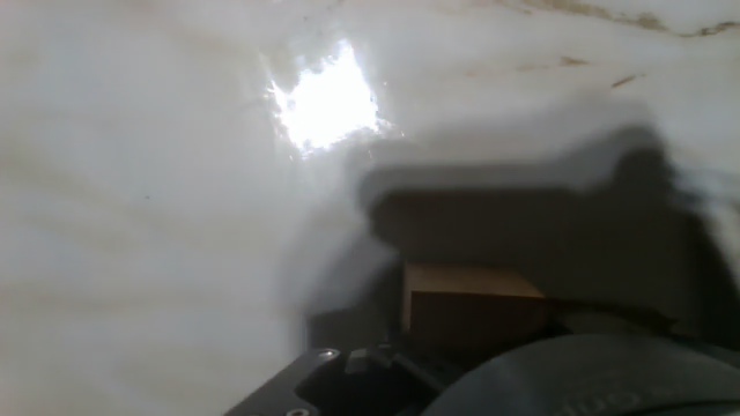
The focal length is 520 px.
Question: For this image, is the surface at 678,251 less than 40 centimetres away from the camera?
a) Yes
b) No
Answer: a) Yes

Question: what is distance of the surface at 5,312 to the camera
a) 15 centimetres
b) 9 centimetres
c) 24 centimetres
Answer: c) 24 centimetres

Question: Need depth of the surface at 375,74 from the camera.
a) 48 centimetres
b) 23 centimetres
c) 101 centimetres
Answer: b) 23 centimetres

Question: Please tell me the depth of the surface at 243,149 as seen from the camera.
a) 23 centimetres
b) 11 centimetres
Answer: a) 23 centimetres

